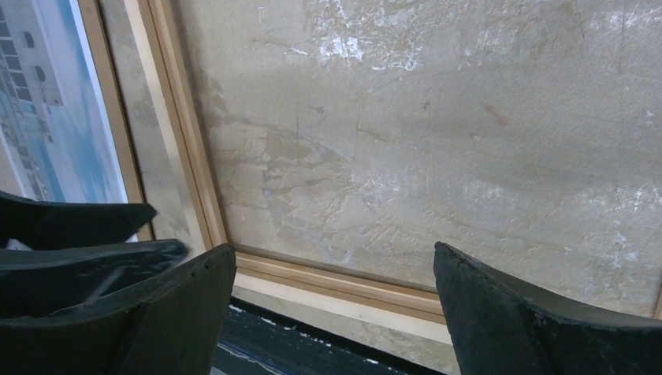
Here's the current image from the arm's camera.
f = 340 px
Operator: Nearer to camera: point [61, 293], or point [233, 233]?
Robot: Point [61, 293]
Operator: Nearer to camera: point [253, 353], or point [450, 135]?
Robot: Point [450, 135]
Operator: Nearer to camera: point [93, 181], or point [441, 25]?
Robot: Point [441, 25]
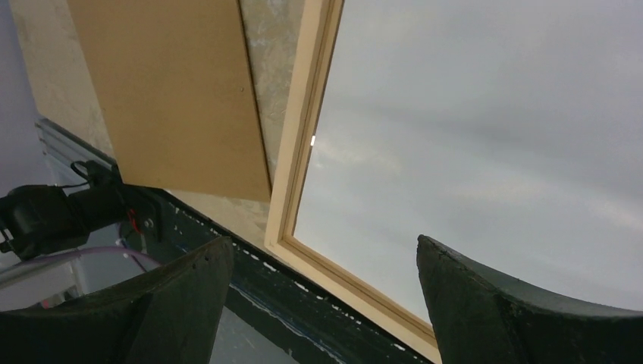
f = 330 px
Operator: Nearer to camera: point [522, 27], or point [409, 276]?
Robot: Point [522, 27]
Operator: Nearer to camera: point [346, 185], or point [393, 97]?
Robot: Point [393, 97]
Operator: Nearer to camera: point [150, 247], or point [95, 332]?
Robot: Point [95, 332]
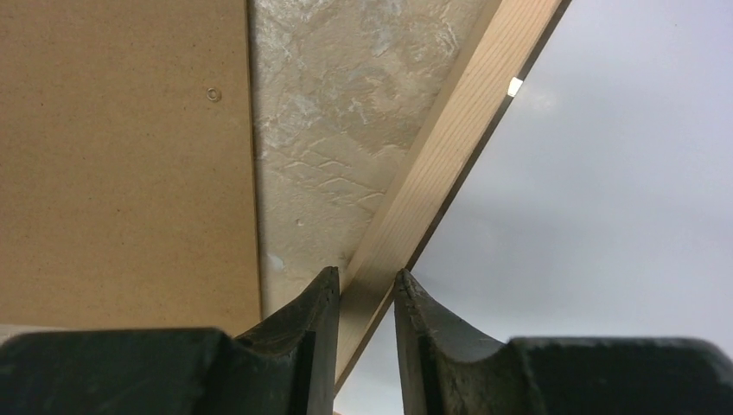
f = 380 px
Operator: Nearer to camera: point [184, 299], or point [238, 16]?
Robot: Point [238, 16]
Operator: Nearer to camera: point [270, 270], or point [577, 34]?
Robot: Point [577, 34]
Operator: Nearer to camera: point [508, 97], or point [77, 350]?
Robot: Point [77, 350]
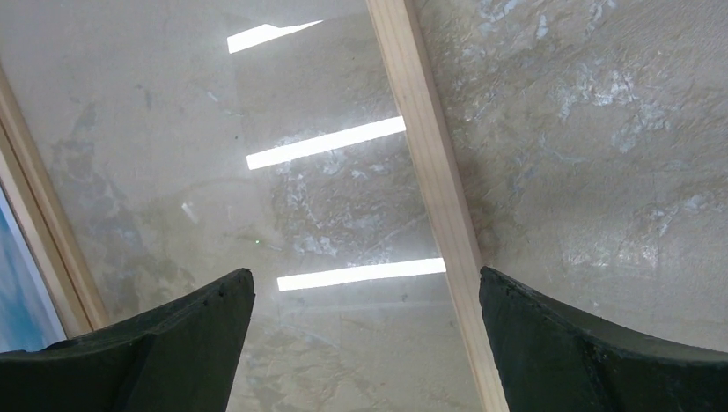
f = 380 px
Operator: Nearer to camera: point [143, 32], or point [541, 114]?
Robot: Point [541, 114]
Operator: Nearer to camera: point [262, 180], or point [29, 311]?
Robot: Point [262, 180]
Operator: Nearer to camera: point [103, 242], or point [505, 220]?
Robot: Point [505, 220]
